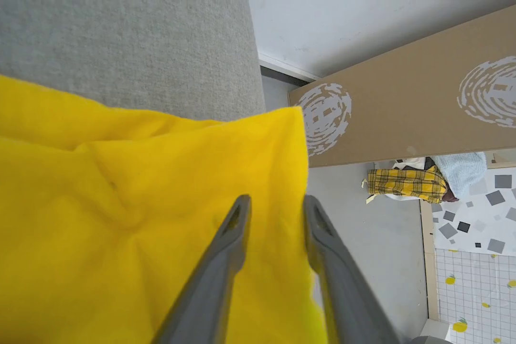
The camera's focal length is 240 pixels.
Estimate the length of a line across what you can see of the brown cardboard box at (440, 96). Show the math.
True span: about 25.9 cm
Endpoints: (434, 34), (447, 153)
Span in the image = sqrt((447 - 434)^2 + (153 - 34)^2) = 120 px
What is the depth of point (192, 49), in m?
0.145
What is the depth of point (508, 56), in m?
0.395
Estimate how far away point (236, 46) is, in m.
0.181
